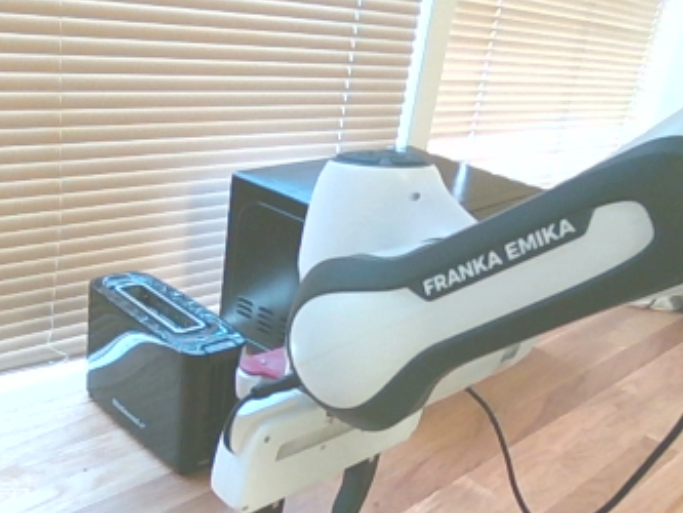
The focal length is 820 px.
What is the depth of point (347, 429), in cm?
63.5
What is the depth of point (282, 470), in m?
0.59
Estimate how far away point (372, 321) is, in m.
0.43
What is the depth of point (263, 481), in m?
0.58
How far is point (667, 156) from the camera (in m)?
0.35
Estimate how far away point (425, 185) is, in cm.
52.8
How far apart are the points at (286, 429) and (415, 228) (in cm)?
16.8
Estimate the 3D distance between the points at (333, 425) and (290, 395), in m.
0.05
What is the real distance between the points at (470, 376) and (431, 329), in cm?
7.9
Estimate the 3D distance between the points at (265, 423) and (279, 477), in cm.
5.5
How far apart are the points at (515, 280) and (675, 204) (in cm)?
7.8
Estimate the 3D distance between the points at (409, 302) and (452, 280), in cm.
2.8
